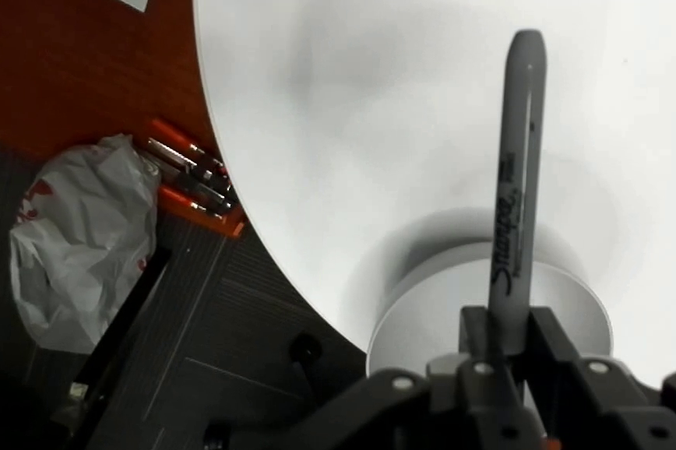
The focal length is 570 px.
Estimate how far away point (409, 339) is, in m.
0.401
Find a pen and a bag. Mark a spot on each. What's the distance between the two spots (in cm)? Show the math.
Pen: pixel (519, 156), depth ≈ 15.0 cm
Bag: pixel (86, 249), depth ≈ 93.6 cm
Gap in the image plane ≈ 54.6 cm
Depth gap = 93.6 - 15.0 = 78.6 cm
Total distance = √(gap in the image plane² + depth gap²) = √(54.6² + 78.6²) = 95.7 cm
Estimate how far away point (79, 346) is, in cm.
109.2
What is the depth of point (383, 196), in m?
0.397
